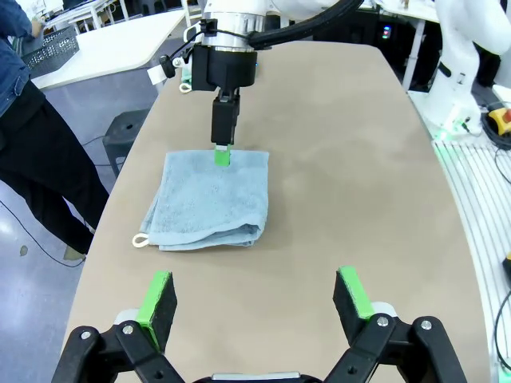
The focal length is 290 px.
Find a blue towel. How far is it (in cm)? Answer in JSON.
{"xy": [206, 205], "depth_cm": 43.9}
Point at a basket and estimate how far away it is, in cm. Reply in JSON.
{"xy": [61, 47], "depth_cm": 90.0}
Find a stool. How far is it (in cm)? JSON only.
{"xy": [123, 131], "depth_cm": 133.2}
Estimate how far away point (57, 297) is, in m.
1.244
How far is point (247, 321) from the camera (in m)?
0.331
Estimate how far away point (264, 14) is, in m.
0.331
